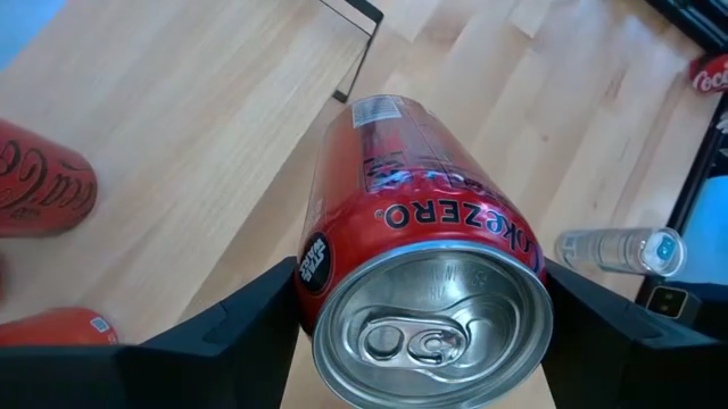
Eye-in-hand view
Is the cola can near (428,316) sitting left or right of the red can near (47,174) in the photo?
right
Where is the cola can near (428,316) relative to the Coke can near (66,325) in the image, left or right?
right
Imagine the robot picked up the cola can near (428,316) and placed it at the Coke can near (66,325). Would it have moved the object closer to the camera or farther from the camera?
farther
In image coordinates, must the red can near (47,174) move up or down to reach the Coke can near (66,325)?
down
